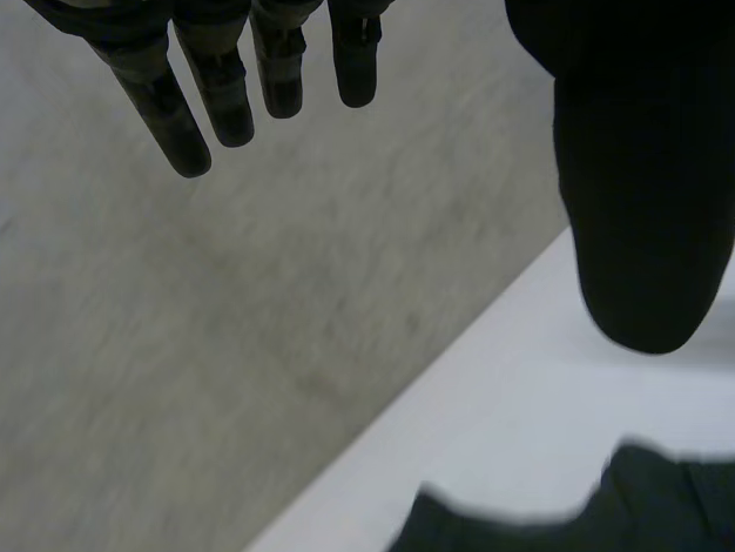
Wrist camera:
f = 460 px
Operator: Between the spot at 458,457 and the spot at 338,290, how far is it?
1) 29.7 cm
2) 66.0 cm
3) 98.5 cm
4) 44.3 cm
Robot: 1
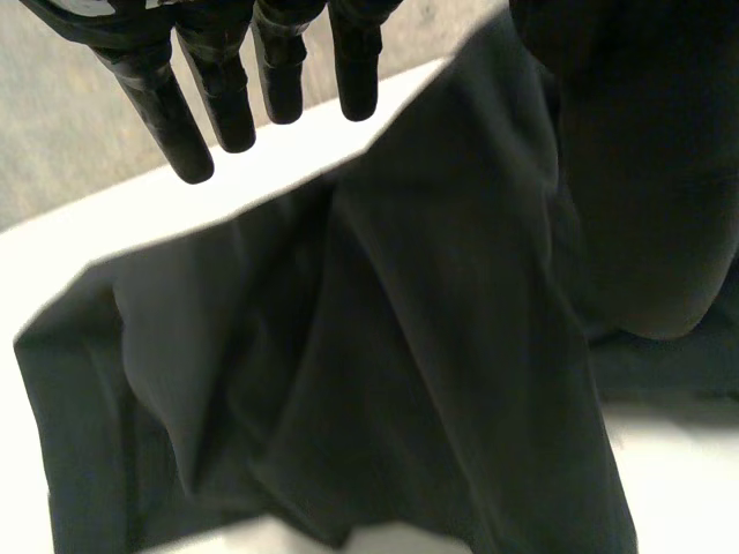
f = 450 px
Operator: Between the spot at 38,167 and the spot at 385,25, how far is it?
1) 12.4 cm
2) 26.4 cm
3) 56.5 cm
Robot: 3
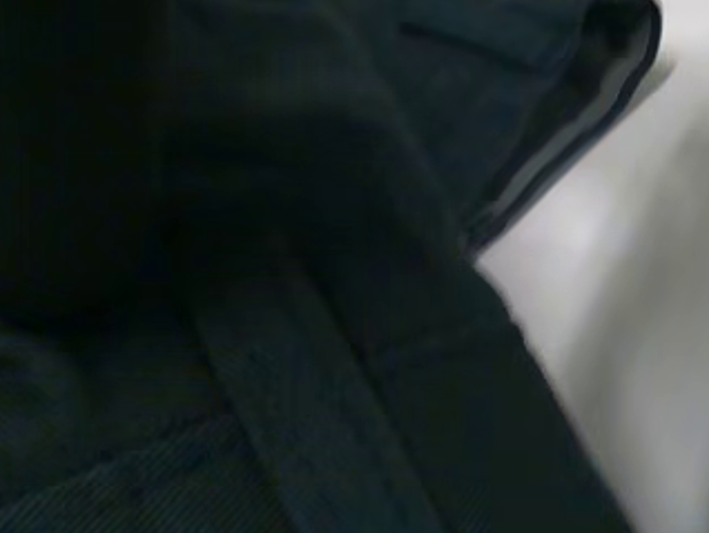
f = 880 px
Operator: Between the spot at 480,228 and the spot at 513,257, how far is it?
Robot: 1.1 cm.
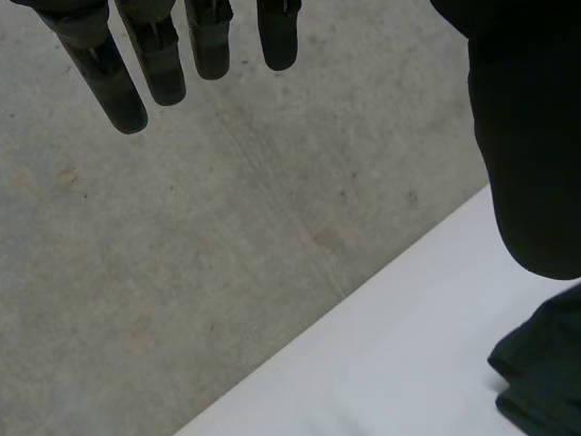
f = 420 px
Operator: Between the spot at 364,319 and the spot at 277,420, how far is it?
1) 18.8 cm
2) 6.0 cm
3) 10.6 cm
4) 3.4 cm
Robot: 1
